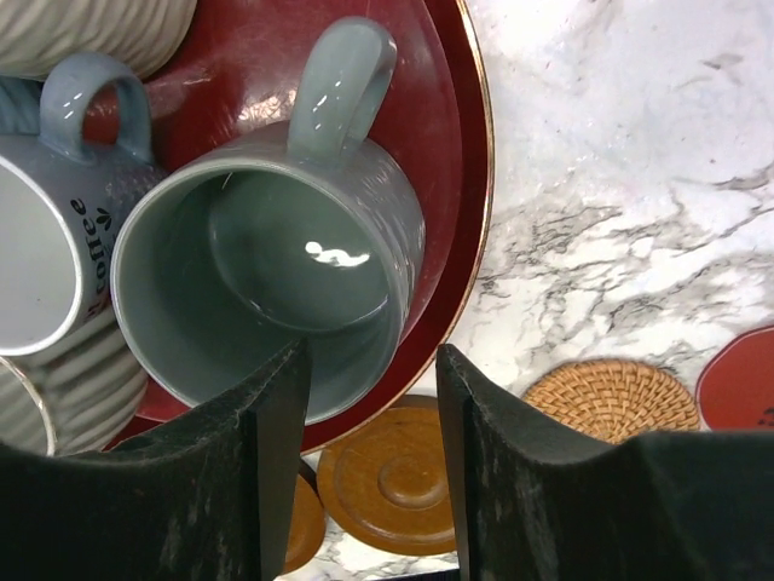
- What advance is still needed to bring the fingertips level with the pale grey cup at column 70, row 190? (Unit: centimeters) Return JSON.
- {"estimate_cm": 3.2}
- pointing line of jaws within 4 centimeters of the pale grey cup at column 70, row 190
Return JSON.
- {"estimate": false}
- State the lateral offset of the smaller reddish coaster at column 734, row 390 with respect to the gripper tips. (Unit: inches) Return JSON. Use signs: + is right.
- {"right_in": 7.2}
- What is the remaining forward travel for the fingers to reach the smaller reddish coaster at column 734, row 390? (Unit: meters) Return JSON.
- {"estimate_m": 0.036}
